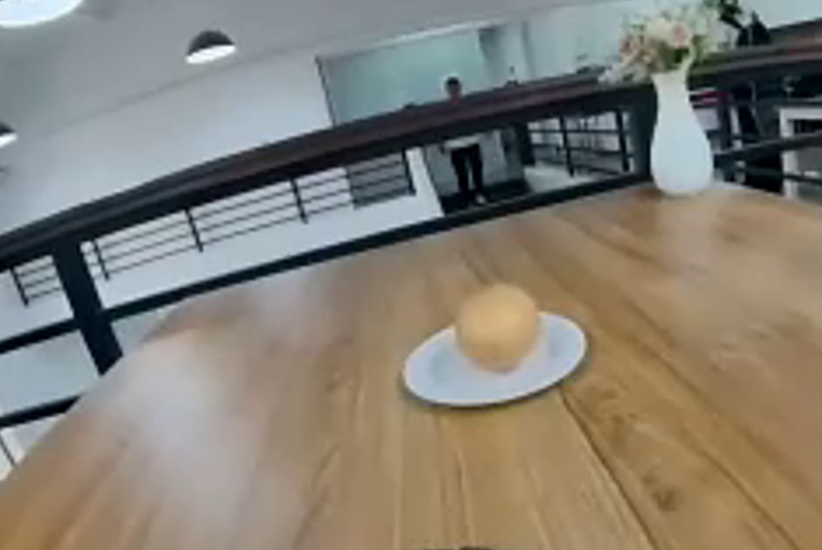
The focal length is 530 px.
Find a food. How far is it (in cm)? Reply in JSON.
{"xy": [501, 324], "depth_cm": 40.8}
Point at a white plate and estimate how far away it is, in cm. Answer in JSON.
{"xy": [438, 373], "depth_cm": 43.9}
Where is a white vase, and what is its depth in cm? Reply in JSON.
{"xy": [680, 148], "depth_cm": 82.8}
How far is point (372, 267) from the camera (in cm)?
83.4
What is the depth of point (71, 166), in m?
5.31
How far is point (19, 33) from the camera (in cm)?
451.1
